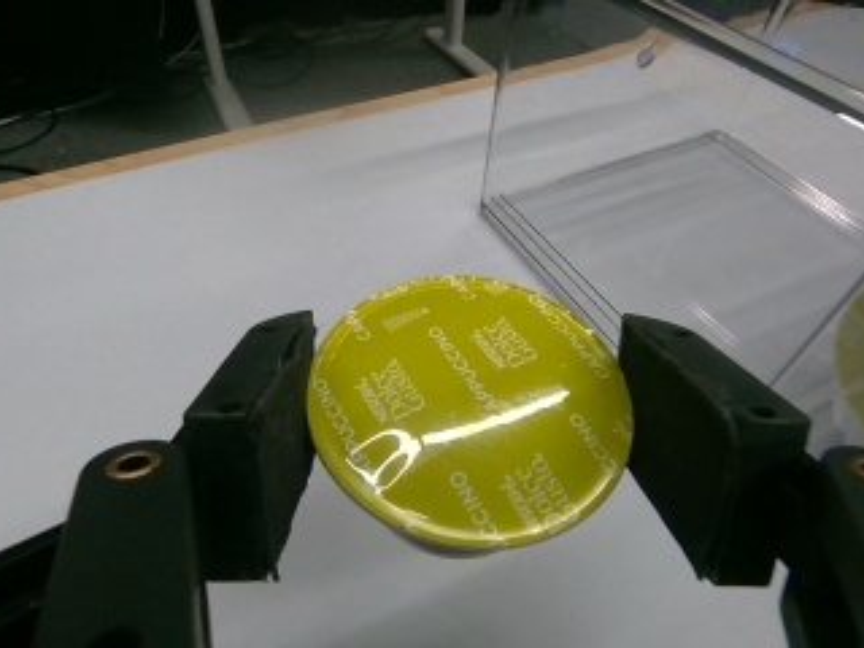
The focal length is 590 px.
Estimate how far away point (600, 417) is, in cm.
9.5
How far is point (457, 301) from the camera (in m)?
0.12
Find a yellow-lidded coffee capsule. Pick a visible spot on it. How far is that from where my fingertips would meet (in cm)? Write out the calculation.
Where the fingertips would meet: at (457, 363), depth: about 11.4 cm
Yellow-lidded coffee capsule: at (468, 398), depth: about 9.6 cm
Forward = object depth - fingertip depth = 9.6 - 11.4 = -1.8 cm
Right of the fingertips: about 0.0 cm
Down from the fingertips: about 0.5 cm
Total distance = sqrt(forward^2 + right^2 + down^2) = sqrt((-1.8)^2 + 0.0^2 + 0.5^2) = 1.9 cm
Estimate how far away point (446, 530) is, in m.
0.08
